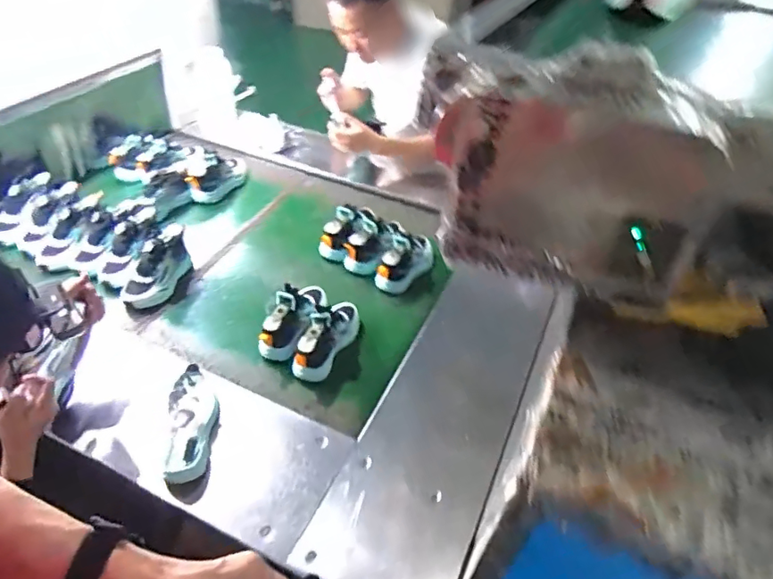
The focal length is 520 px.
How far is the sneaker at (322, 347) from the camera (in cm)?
109.2
